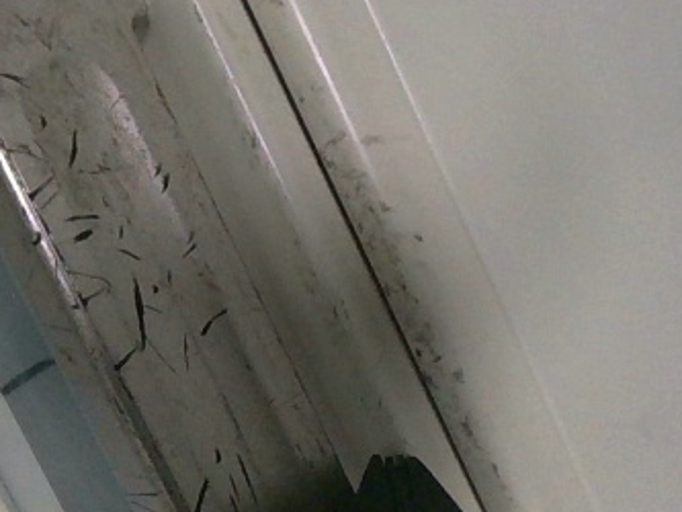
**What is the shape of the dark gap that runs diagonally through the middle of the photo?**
A thin straight line

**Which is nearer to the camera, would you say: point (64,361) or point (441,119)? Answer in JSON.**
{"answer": "point (64,361)"}

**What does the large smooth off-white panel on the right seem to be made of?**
Painted metal or plastic

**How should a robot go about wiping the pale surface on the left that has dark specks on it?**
Wipe gently along the length of the grooves so the loose debris is collected rather than scattered.

